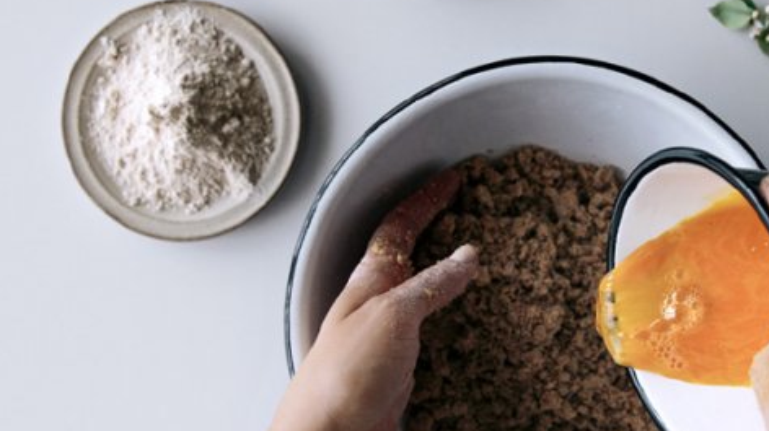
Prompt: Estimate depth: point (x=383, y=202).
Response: Roughly 0.858 metres from the viewpoint.

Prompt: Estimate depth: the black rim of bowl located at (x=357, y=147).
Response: Roughly 0.810 metres from the viewpoint.

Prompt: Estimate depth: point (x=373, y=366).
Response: Roughly 0.781 metres from the viewpoint.

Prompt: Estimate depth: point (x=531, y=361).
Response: Roughly 0.859 metres from the viewpoint.

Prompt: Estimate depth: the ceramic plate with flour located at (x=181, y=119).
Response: Roughly 0.850 metres from the viewpoint.

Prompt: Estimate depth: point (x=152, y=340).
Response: Roughly 0.903 metres from the viewpoint.

